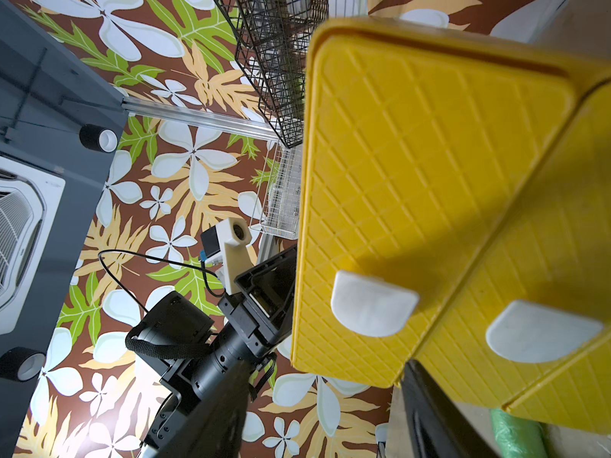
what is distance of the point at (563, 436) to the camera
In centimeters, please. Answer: 19.2
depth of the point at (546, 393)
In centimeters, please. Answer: 14.3
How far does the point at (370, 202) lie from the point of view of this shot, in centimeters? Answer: 9.5
